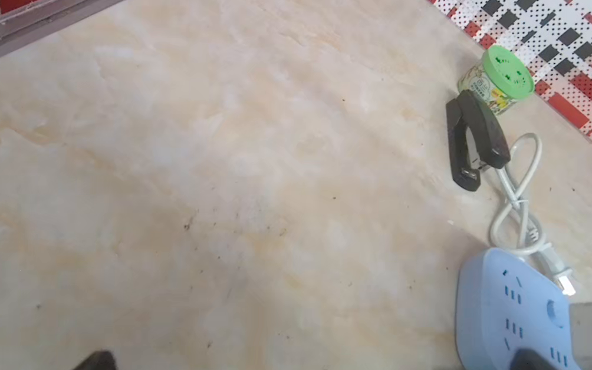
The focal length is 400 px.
The estimated depth of pixel column 297, row 108 from the camera is 342 millimeters.
The distance between the lens and pixel column 25, row 227 is 218 millimeters.
The direct distance between pixel column 467, row 367 and pixel column 297, row 108 works out to 225 millimeters.
